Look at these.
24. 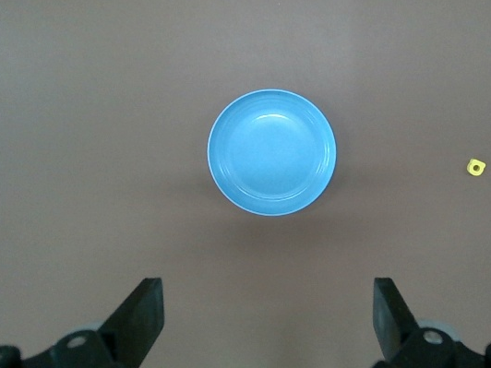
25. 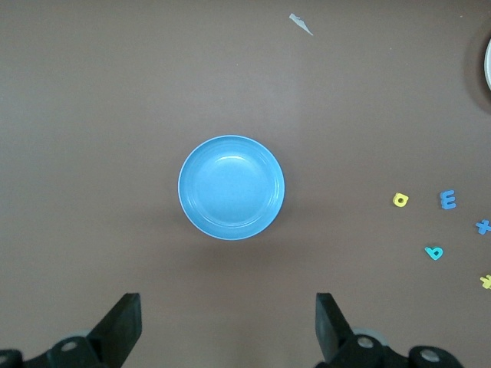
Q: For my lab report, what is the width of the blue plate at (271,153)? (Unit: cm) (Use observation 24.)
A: Somewhere near 19.9 cm.
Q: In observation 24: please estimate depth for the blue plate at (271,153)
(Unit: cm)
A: I'd estimate 57.1 cm.
